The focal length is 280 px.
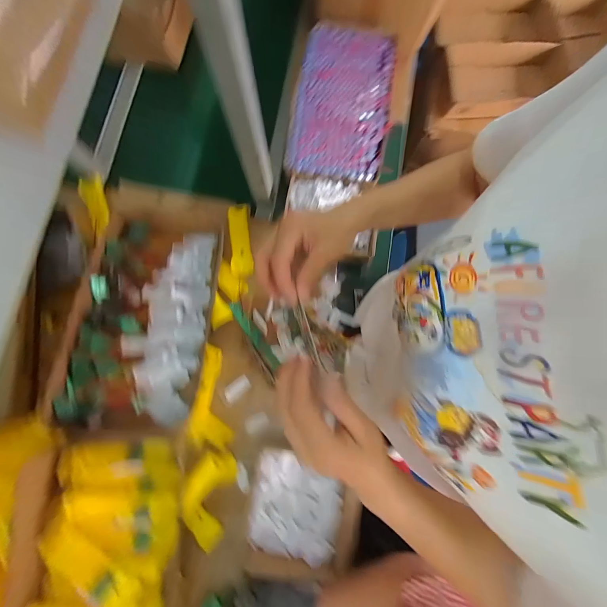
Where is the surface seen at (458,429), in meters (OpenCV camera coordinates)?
(0.113, 0.092, 0.206)

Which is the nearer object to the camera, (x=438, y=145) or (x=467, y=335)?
(x=467, y=335)

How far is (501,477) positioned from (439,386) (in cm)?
6.5

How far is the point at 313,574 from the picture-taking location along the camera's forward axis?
50.9 centimetres

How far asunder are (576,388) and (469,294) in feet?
0.270

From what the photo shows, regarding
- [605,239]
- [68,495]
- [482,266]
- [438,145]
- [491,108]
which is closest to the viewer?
[605,239]

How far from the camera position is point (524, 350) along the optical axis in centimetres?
18.5

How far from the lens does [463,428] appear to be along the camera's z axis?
0.203 m

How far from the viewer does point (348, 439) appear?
0.243m

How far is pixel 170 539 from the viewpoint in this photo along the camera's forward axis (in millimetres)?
474

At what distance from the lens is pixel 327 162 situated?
25.84 inches

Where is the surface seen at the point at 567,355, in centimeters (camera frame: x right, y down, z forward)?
(15.6, 3.1, 16.8)

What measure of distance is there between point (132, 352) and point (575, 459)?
57.2cm

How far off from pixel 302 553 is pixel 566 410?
1.900 ft

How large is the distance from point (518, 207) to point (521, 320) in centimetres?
7.7

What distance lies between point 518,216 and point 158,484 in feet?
1.976

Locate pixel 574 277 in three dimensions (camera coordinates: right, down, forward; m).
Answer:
(0.162, -0.015, 0.169)

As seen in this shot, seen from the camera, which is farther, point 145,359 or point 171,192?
point 171,192

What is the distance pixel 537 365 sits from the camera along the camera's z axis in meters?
0.178

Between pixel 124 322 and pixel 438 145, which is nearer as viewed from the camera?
pixel 124 322

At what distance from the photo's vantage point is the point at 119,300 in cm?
53.5

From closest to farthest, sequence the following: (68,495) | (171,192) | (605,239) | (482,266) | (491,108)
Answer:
(605,239)
(482,266)
(68,495)
(171,192)
(491,108)

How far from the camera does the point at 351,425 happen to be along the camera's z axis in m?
0.246
